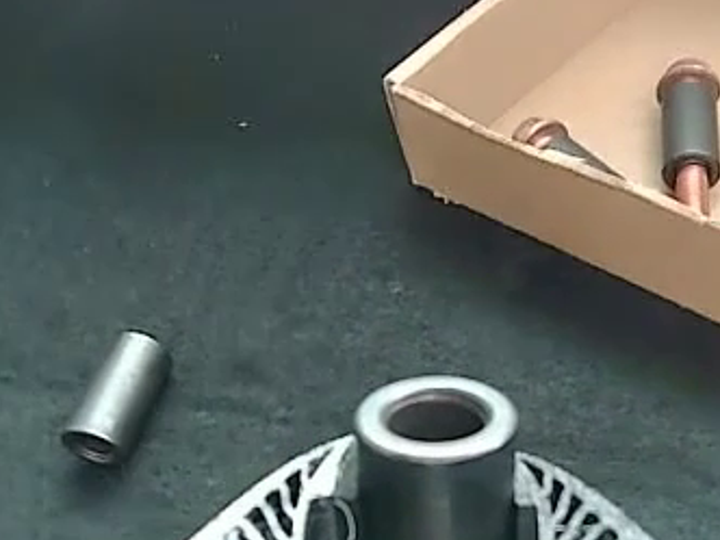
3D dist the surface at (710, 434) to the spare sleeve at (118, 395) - 17.3 cm
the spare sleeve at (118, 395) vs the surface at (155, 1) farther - the surface at (155, 1)
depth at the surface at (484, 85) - 34.9 cm
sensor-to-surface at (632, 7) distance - 38.7 cm
